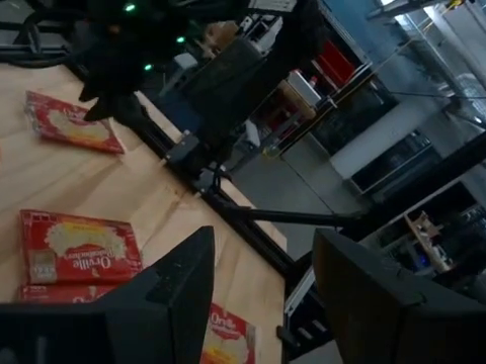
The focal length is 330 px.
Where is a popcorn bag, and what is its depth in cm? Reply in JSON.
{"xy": [80, 249], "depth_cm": 42.6}
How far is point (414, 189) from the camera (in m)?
0.665
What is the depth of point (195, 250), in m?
0.084
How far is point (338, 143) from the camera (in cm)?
499.0
